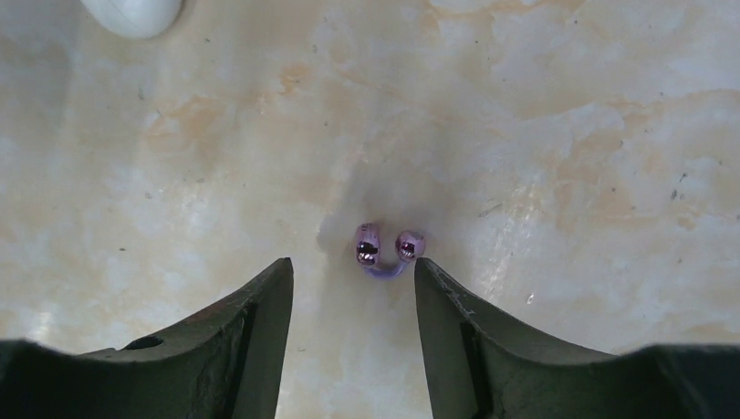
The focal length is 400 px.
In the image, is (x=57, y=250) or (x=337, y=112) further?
(x=57, y=250)

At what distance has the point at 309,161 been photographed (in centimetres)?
17.1

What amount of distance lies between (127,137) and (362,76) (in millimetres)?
114

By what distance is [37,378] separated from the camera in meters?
0.034

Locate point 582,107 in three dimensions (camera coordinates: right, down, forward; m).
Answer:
(0.082, -0.039, 0.152)

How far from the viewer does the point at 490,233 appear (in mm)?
165

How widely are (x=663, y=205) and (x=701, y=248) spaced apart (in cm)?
2.3

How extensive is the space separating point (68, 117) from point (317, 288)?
0.471ft

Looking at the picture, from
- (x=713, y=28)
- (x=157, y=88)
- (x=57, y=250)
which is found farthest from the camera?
(x=57, y=250)

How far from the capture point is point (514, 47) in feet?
0.499

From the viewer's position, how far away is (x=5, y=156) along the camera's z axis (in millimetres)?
193

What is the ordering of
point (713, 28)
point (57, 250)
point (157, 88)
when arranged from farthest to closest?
point (57, 250) → point (157, 88) → point (713, 28)

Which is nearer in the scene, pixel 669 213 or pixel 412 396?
pixel 669 213

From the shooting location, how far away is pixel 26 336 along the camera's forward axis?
0.690ft

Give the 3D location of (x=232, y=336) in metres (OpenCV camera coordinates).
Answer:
(-0.028, 0.026, 0.079)

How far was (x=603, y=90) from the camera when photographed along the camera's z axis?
0.493 ft

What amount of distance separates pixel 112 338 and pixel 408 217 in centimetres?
16.7

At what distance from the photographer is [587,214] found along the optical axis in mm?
159

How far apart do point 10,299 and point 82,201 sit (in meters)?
0.076

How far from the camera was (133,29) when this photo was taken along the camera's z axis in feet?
0.511

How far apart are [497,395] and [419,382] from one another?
0.432ft

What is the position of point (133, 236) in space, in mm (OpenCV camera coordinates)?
(-116, 13, 190)
